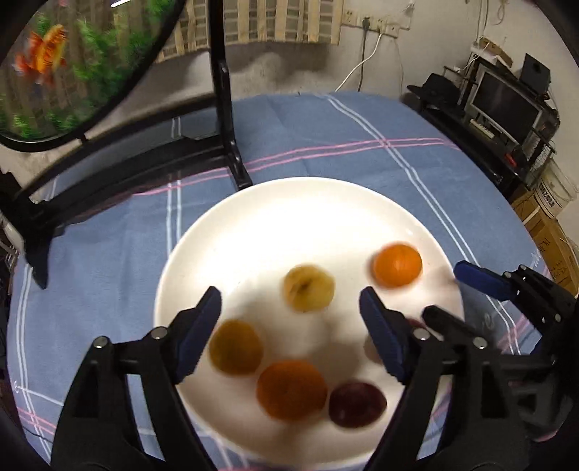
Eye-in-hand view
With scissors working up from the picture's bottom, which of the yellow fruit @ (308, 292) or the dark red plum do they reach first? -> the dark red plum
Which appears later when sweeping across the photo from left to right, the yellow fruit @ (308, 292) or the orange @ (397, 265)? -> the orange
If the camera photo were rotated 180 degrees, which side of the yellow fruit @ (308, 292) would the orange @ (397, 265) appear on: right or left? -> left
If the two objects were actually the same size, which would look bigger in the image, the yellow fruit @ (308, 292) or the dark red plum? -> the dark red plum
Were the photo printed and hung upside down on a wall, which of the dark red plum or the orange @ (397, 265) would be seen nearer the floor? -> the orange
